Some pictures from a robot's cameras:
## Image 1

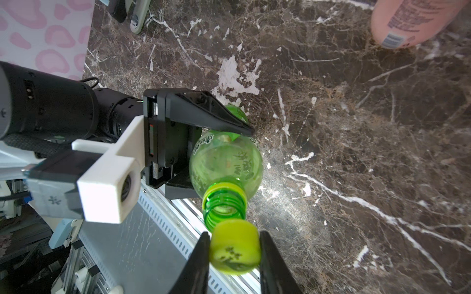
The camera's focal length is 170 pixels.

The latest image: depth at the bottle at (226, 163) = 13.2 centimeters
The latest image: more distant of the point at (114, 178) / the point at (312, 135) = the point at (312, 135)
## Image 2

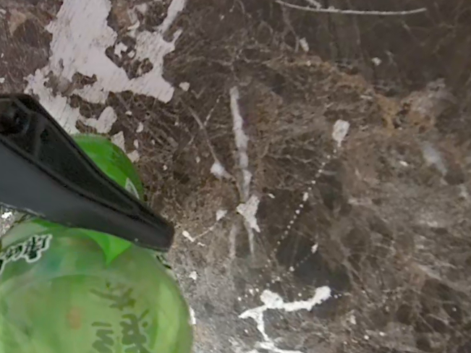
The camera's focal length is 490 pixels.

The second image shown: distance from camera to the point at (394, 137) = 28.2 centimeters
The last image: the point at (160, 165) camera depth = 29.4 centimeters
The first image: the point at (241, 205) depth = 11.3 centimeters
